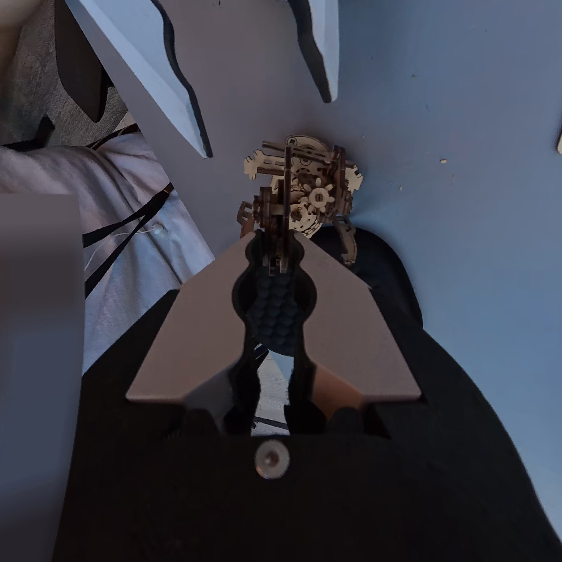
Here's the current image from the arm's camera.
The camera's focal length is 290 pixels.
[request] Pick the nearer of the spot at (300, 247) and the spot at (222, 306).
[reply] The spot at (222, 306) is in front.
[request] I need to know which is nearer the camera, the spot at (292, 544) or the spot at (521, 96).
[reply] That would be the spot at (292, 544).
[request] Give me the range from the camera to the spot at (481, 152). Answer in centimeters.
[reply] Close to 14.9 centimeters.
